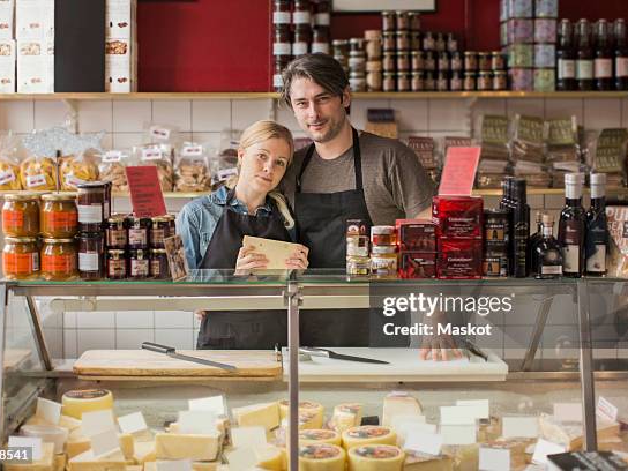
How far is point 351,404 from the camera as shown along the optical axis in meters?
2.61

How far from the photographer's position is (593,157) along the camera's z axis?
5.02 metres

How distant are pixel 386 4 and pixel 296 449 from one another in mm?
3311

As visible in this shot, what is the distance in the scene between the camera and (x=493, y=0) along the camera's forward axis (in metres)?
5.18

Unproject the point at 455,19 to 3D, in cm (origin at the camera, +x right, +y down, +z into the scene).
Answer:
(78, -119, 517)

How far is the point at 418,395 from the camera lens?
102 inches

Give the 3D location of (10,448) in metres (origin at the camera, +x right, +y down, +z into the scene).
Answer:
(-0.78, 0.55, 2.40)

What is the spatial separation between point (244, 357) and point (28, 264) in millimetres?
648

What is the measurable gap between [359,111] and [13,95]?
72.9 inches

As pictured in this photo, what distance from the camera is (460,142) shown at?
5.05m

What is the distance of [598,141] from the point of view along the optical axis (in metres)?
5.02

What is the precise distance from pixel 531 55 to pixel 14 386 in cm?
338

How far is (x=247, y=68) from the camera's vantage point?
5204 mm

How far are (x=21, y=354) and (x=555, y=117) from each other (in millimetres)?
3554

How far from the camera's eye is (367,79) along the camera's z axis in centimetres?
492

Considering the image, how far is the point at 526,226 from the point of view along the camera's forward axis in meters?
2.43

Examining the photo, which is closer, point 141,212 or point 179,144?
point 141,212

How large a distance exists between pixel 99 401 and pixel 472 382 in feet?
3.32

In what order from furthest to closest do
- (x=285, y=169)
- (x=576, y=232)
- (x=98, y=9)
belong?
(x=98, y=9), (x=285, y=169), (x=576, y=232)

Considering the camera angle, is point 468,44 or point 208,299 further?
point 468,44

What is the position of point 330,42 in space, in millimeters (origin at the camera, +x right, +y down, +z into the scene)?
(90, -1043, 5075)

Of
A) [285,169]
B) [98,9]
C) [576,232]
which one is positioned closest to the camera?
[576,232]
